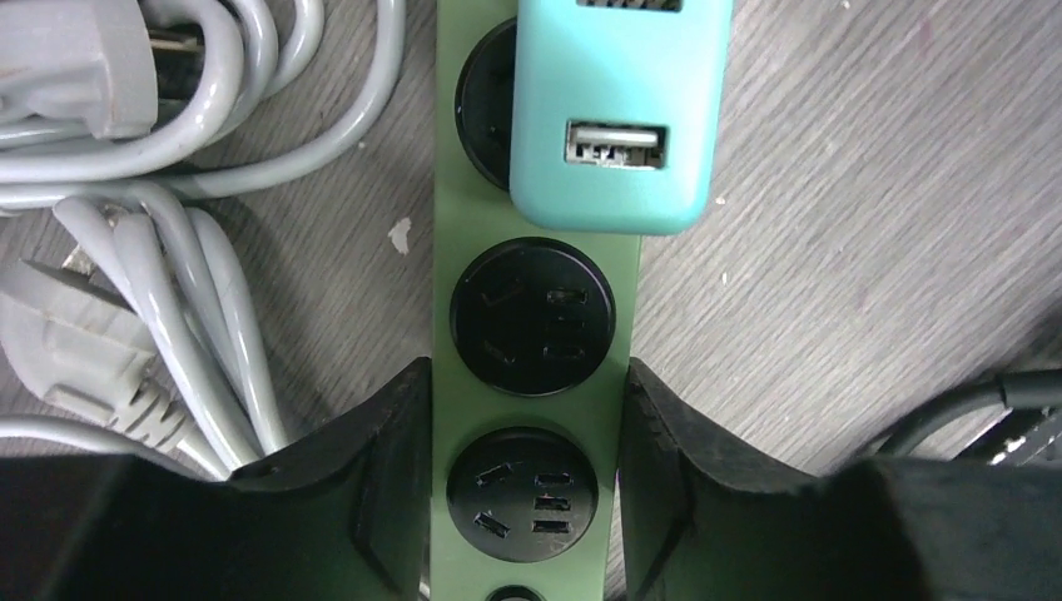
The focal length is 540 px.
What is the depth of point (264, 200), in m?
0.15
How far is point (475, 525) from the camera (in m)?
0.13
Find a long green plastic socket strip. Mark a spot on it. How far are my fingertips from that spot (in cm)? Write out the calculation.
Where the fingertips would meet: pixel (521, 369), depth ≈ 14.9 cm
Long green plastic socket strip: pixel (481, 222), depth ≈ 11.3 cm
Ahead = object depth - fingertip depth = 11.3 - 14.9 = -3.6 cm
Right of the fingertips ≈ -0.8 cm
Down from the fingertips ≈ -3.5 cm
Total distance = √(ahead² + right² + down²) = √((-3.6)² + (-0.8)² + (-3.5)²) = 5.1 cm
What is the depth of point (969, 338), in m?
0.17
